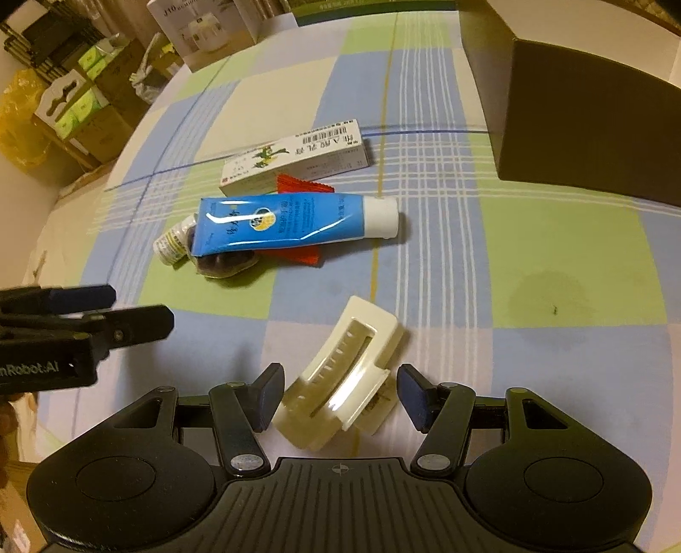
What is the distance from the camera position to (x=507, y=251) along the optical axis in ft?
0.624

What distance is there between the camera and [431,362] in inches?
7.01

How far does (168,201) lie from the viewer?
0.994 feet

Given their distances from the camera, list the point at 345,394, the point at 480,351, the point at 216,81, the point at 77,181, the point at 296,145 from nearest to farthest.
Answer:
the point at 345,394
the point at 480,351
the point at 296,145
the point at 216,81
the point at 77,181

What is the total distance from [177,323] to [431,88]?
32.7 centimetres

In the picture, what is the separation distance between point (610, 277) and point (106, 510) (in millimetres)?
265

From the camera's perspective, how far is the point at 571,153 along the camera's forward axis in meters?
0.163

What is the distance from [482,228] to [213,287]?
20.6cm

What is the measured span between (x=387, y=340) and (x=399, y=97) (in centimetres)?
24.8

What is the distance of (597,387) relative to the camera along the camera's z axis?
0.463 ft

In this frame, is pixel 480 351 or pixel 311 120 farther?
pixel 311 120

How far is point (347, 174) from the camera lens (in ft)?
0.817

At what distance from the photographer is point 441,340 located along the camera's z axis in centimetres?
18.1

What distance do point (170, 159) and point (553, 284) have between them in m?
0.421

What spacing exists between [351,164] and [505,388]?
199 millimetres

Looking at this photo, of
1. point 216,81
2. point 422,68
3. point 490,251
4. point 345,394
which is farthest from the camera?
point 216,81

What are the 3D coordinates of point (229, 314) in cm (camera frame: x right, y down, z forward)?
(-8.2, 1.5, 22.6)

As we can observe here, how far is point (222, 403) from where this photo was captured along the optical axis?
82 millimetres

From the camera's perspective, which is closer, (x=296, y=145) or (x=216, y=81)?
(x=296, y=145)

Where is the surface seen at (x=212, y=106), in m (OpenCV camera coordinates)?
(-0.176, -0.259, 0.358)

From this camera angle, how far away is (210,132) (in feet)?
1.087

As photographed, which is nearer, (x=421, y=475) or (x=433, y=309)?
(x=421, y=475)

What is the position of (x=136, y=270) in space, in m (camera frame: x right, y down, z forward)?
(-0.207, -0.025, 0.276)
